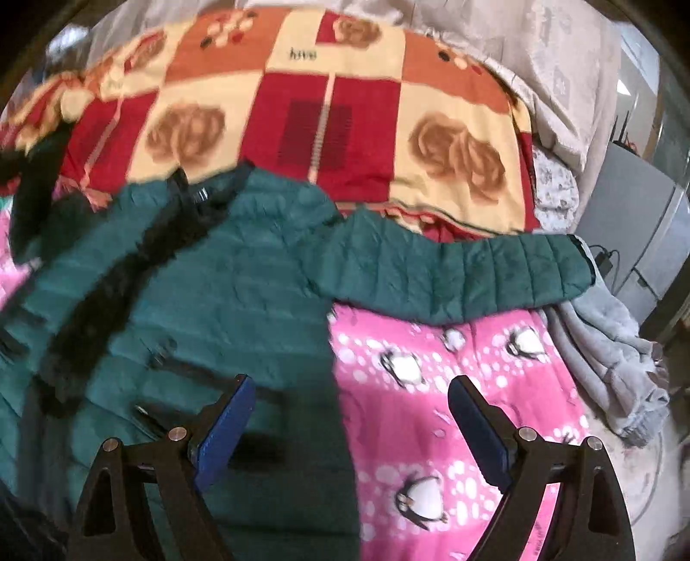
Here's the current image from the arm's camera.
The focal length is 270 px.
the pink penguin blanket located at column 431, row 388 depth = 0.26 m
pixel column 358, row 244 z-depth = 0.34 m
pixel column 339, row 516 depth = 0.13 m
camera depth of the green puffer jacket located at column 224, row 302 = 0.24 m
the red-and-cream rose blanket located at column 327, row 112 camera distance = 0.38 m
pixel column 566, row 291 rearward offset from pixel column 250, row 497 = 0.14 m
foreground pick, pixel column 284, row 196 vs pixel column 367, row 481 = pixel column 367, row 481
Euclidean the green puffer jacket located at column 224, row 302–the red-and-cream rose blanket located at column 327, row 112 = 0.38 m
